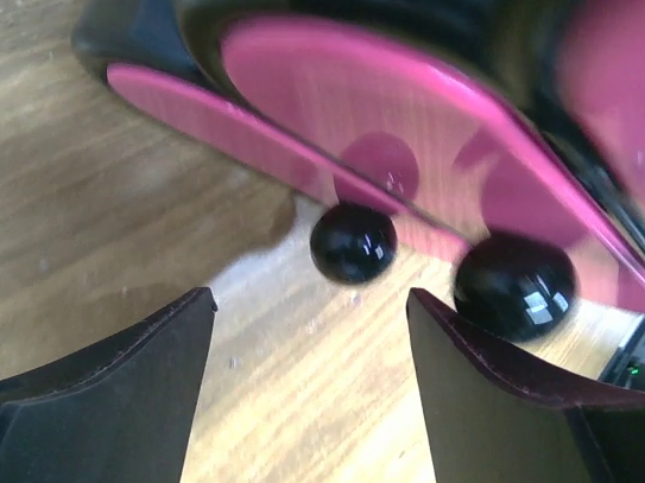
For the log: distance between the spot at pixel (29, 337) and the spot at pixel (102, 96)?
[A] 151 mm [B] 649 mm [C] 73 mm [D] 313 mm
C
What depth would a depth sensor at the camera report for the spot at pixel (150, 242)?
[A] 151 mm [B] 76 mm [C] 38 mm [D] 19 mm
A
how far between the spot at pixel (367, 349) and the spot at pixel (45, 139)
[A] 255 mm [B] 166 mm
B
